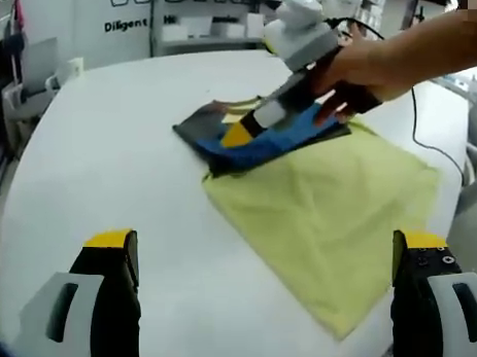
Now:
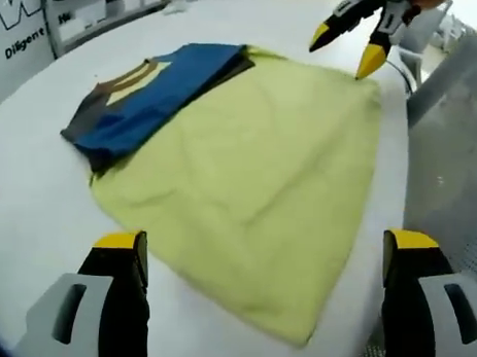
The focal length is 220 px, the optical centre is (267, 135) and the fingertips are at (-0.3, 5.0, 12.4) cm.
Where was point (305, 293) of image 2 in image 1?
[356, 303]
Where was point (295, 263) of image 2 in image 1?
[356, 281]
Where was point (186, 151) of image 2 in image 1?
[294, 183]
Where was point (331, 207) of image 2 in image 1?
[386, 251]
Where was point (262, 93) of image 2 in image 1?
[355, 157]
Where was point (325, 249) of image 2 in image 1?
[377, 277]
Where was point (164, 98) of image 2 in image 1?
[280, 137]
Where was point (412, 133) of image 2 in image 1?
[456, 219]
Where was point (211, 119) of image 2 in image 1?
[316, 167]
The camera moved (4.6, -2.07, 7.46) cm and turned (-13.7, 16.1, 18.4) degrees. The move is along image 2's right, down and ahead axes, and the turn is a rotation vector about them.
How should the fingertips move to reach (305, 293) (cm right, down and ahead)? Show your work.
Same point in image 1: (356, 303)
Lens distortion: too large to triangulate
Depth by eye ≈ 11.8 cm
Right of the camera ≈ 2.5 cm
Down from the camera ≈ 10.7 cm
From the fingertips = (right, down, depth) − fingertips = (2.5, 10.7, 11.8) − (-0.3, 5.0, 12.4) = (2.8, 5.7, -0.6) cm
Between the fingers? no
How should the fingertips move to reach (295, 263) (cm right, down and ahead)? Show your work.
Same point in image 1: (356, 281)
Lens distortion: too large to triangulate
Depth by eye ≈ 13.5 cm
Right of the camera ≈ 1.9 cm
Down from the camera ≈ 9.1 cm
From the fingertips = (right, down, depth) − fingertips = (1.9, 9.1, 13.5) − (-0.3, 5.0, 12.4) = (2.2, 4.1, 1.1) cm
Between the fingers? no
